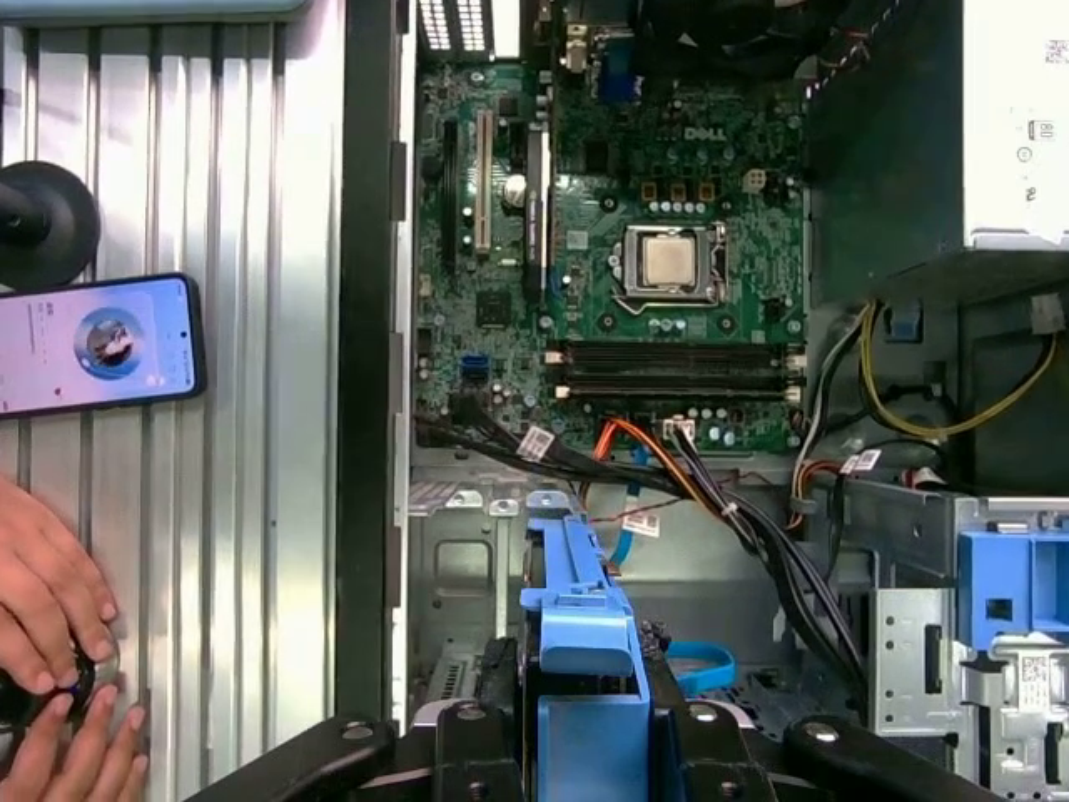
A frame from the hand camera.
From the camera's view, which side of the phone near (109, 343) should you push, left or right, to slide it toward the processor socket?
Left.

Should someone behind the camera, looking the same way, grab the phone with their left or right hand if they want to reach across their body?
Right.

